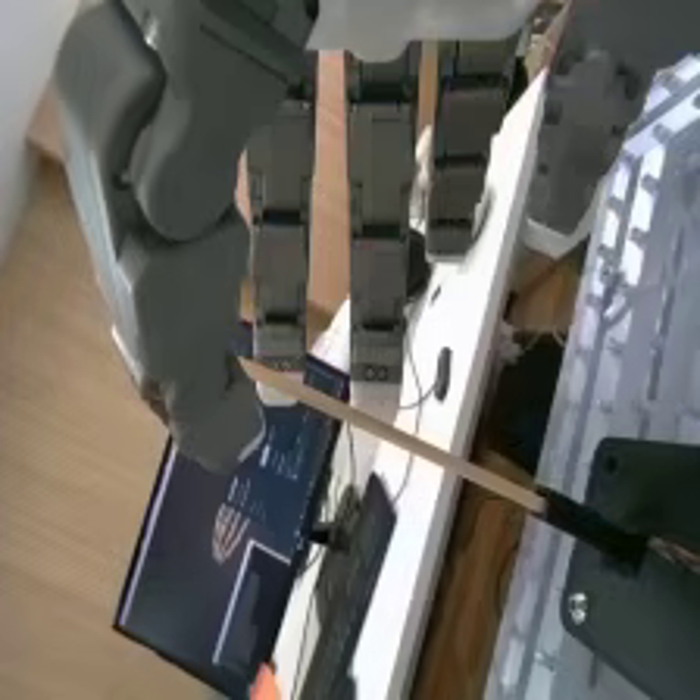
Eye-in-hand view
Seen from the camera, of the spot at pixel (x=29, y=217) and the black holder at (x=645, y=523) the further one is the spot at pixel (x=29, y=217).
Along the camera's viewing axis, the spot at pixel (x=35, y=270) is 2.42 metres out.
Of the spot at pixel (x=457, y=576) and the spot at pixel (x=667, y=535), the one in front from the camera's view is the spot at pixel (x=667, y=535).
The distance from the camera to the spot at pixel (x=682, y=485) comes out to 0.16 metres.
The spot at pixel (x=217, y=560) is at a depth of 0.87 metres.
